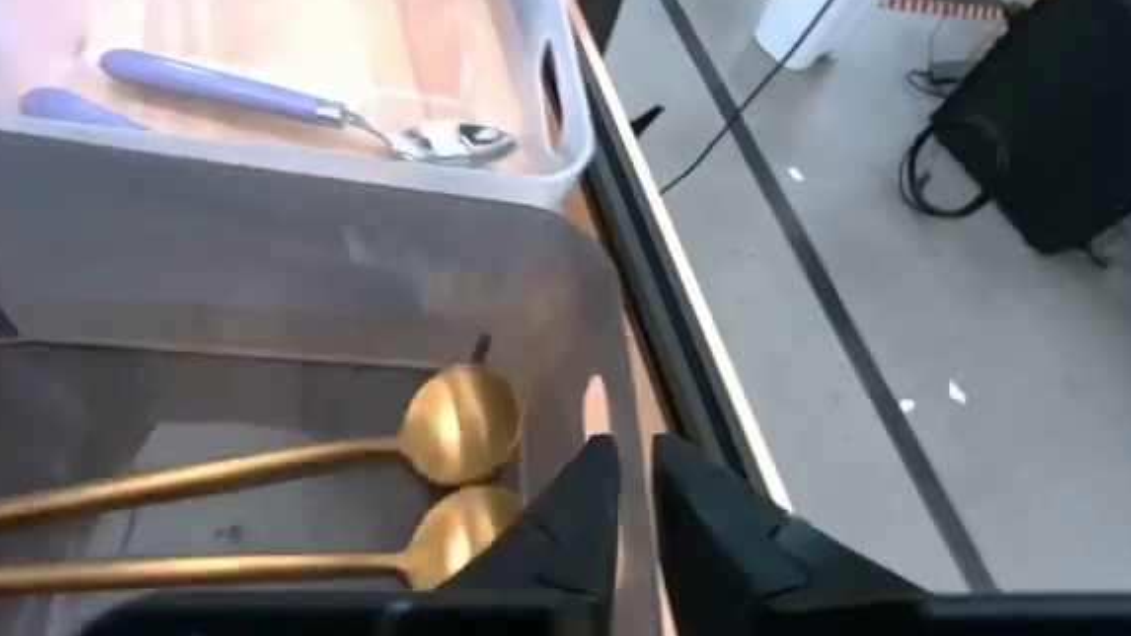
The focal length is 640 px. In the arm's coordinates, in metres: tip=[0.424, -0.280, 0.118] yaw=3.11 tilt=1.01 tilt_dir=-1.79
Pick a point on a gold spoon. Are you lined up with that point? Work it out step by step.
Gold spoon: at (456, 439)
Where the gripper would land, going straight down: (509, 610)
Offset right in the picture: about -0.024 m
Offset up in the picture: about 0.044 m
Picture right, in the arm's axes = (cos(yaw), sin(yaw)) = (cos(3.11), sin(3.11)) = (-1.000, 0.032)
Picture up, in the arm's axes = (-sin(yaw), cos(yaw)) = (-0.032, -1.000)
Move = offset right * picture right + offset up * picture up = -0.024 * (-1.000, 0.032) + 0.044 * (-0.032, -1.000) = (0.023, -0.045) m
Target = tip + move = (0.424, -0.280) + (0.023, -0.045) = (0.447, -0.325) m
Distance to move = sqrt(0.023^2 + (-0.045)^2) = 0.051 m
Lined up (within 0.02 m)? 0.051 >= 0.02, so no
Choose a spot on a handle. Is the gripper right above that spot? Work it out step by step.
Handle: at (133, 66)
Where the gripper would land, going straight down: (509, 610)
Offset right in the picture: about -0.174 m
Offset up in the picture: about 0.198 m
Picture right, in the arm's axes = (cos(yaw), sin(yaw)) = (cos(3.11), sin(3.11)) = (-1.000, 0.032)
Picture up, in the arm's axes = (-sin(yaw), cos(yaw)) = (-0.032, -1.000)
Move = offset right * picture right + offset up * picture up = -0.174 * (-1.000, 0.032) + 0.198 * (-0.032, -1.000) = (0.168, -0.204) m
Target = tip + move = (0.424, -0.280) + (0.168, -0.204) = (0.592, -0.484) m
Distance to move = sqrt(0.168^2 + (-0.204)^2) = 0.264 m
Lined up (within 0.02 m)? 0.264 >= 0.02, so no
